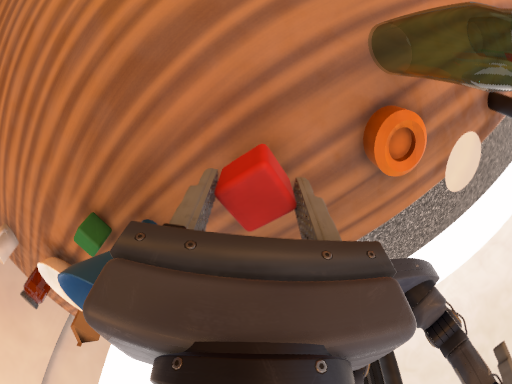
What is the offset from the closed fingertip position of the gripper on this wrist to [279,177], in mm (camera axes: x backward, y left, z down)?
(35, -15, -3)

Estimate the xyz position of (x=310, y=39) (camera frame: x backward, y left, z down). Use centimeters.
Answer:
(-13.9, -4.7, -13.1)

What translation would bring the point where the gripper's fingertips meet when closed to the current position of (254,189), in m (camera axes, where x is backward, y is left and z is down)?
(0.035, 0.001, 0.005)

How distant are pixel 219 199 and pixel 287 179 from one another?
2.16 inches

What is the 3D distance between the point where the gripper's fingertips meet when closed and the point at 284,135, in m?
0.058

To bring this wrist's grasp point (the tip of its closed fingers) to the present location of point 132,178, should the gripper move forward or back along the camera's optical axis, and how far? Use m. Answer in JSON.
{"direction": "forward", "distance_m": 0.045}

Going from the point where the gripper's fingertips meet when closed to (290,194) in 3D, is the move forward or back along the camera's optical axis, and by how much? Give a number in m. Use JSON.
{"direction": "back", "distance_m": 0.029}

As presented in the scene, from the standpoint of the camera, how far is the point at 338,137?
0.609 feet

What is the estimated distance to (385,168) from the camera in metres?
0.172

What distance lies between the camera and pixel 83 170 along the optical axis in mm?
202

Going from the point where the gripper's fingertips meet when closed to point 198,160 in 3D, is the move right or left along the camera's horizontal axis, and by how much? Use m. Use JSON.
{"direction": "left", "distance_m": 0.058}

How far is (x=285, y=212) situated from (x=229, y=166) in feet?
0.179

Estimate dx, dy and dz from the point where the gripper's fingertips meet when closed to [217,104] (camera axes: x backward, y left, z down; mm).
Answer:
(-7, 35, -72)

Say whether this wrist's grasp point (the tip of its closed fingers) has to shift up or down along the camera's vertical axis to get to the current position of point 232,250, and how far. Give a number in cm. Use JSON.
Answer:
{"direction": "down", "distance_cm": 2.7}

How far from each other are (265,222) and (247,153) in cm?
5.3

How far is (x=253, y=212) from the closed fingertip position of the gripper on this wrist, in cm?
3.3

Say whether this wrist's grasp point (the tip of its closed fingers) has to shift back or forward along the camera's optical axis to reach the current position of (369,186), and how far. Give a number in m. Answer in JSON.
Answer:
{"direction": "forward", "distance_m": 0.050}

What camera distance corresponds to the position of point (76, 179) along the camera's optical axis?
0.208 meters

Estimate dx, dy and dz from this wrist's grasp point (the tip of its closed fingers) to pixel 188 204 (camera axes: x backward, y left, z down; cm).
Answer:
(5.2, 3.8, 1.4)

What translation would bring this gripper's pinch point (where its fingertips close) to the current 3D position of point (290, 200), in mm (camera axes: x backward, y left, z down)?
(30, -23, 12)
